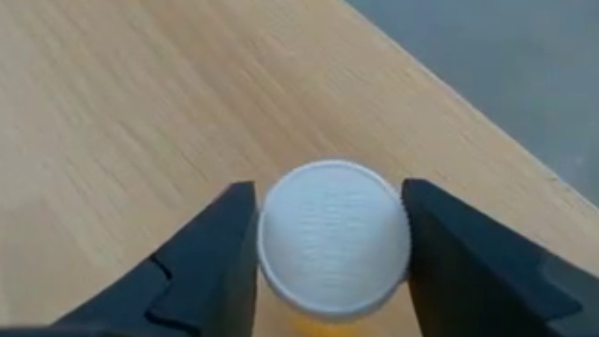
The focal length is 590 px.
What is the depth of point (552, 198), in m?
0.167
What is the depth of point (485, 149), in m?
0.175
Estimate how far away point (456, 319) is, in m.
0.079
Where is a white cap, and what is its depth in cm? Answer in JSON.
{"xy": [332, 223], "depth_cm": 9.4}
